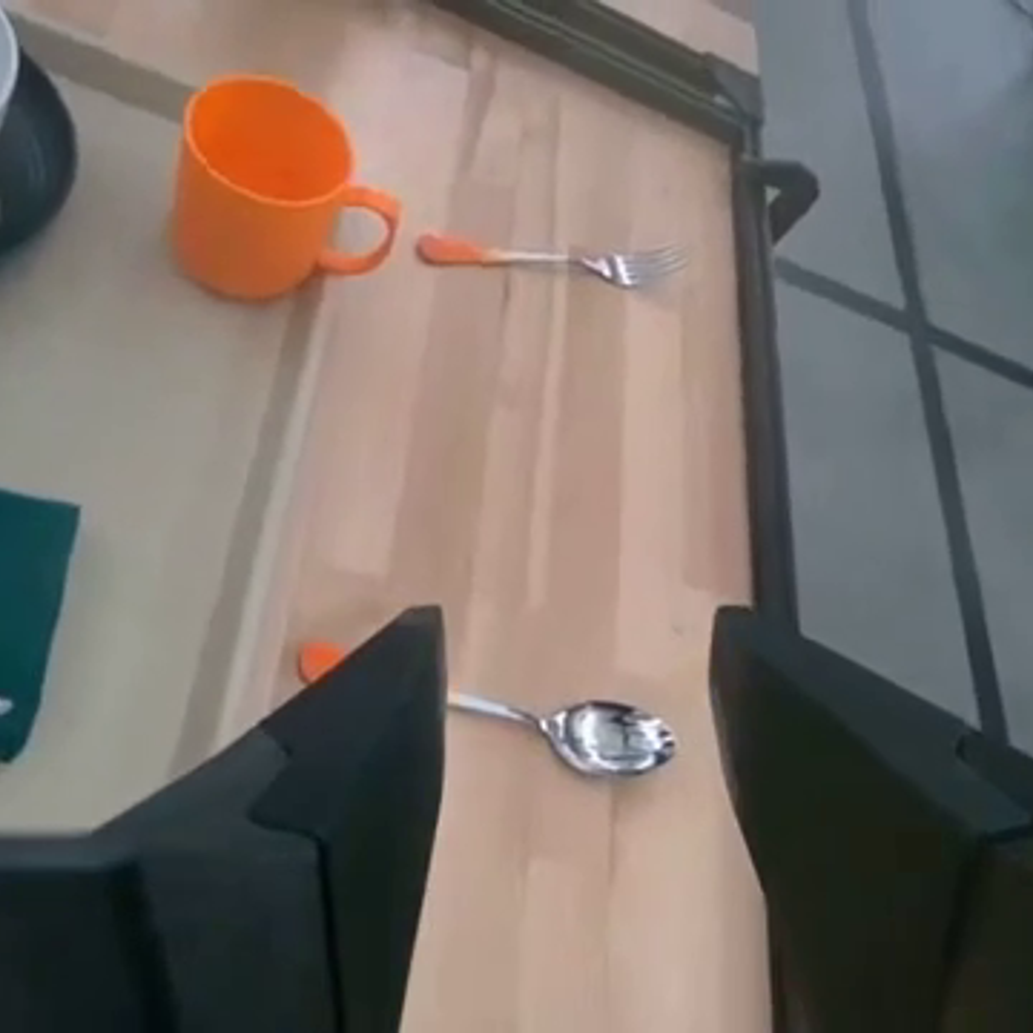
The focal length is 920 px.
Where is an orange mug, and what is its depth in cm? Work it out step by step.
Location: (262, 213)
Edges: (178, 176), (396, 211)
Size in pixels = sqrt((396 - 178)^2 + (211 - 176)^2) = 221 px
True size ≈ 11.3 cm
Distance from the camera = focal length * true size / size in pixels = 920 * 11.3 / 221 = 47.0 cm
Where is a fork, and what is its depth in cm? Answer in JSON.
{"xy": [626, 268], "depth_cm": 68.7}
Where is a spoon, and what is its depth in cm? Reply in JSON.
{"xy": [612, 741], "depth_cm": 50.2}
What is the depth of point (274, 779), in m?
0.067
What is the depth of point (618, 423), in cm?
61.7
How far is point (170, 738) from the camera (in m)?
0.415
